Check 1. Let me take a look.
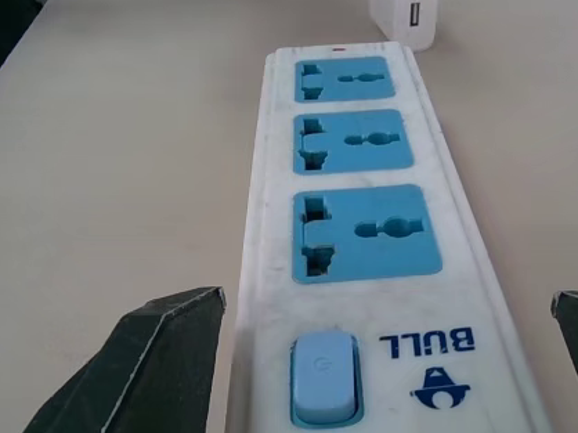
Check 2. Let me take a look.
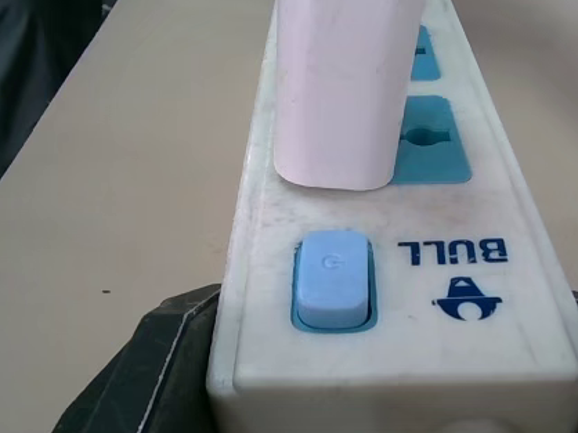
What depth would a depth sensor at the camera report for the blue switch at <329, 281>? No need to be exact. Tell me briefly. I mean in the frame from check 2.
Approximately 3 inches.
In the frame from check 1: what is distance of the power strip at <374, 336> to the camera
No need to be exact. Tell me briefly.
Maybe 4 inches.
